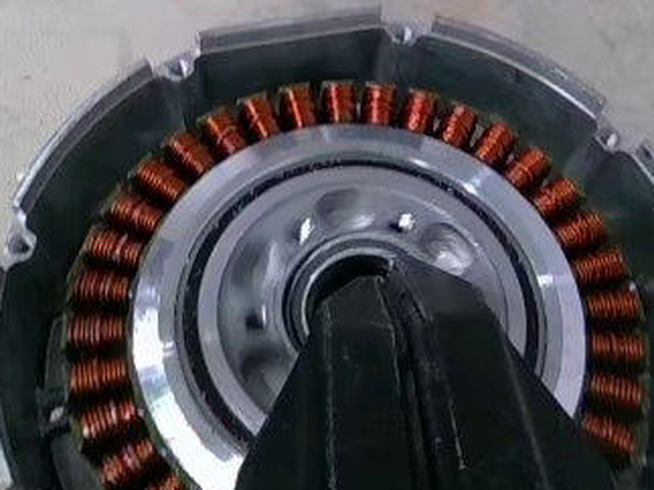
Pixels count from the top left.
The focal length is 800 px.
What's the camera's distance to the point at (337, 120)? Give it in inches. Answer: 4.7 inches.
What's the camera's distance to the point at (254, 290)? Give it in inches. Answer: 4.2 inches.
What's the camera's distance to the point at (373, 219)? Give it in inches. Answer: 4.4 inches.
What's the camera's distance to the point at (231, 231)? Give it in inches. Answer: 4.3 inches.
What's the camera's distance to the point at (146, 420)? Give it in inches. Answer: 4.0 inches.
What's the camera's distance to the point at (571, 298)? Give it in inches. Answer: 4.3 inches.
